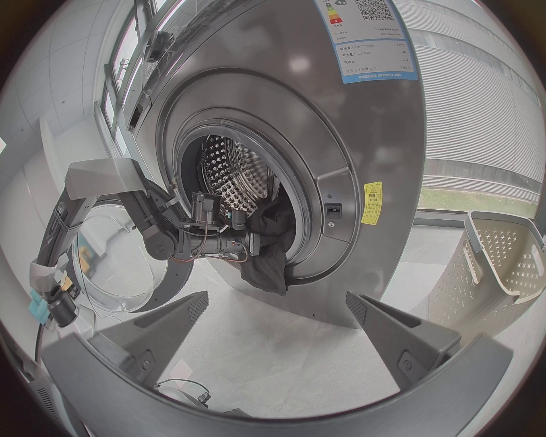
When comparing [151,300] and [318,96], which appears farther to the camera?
[151,300]

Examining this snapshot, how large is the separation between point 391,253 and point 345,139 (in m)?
0.16

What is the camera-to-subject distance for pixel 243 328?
1.639 ft

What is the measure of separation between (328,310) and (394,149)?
0.41m

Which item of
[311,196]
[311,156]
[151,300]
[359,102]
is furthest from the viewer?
[151,300]

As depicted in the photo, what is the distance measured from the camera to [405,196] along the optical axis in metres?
0.12

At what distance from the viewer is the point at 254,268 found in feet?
1.15

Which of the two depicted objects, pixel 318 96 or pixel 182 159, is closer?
pixel 318 96

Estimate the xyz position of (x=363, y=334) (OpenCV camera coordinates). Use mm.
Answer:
(295, 378, 355)

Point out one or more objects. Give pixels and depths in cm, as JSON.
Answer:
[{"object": "hanging garment", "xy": [273, 256], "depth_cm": 31.5}]

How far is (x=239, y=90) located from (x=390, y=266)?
0.31 meters

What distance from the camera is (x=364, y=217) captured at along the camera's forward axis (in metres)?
0.16

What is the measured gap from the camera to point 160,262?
32.9cm

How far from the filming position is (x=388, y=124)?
0.09m

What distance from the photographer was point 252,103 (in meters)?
0.14

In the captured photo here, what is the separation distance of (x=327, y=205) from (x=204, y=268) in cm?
91.9

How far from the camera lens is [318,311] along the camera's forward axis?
0.39m

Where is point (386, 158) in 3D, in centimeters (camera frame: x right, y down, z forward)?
(10.5, -5.7, 11.0)
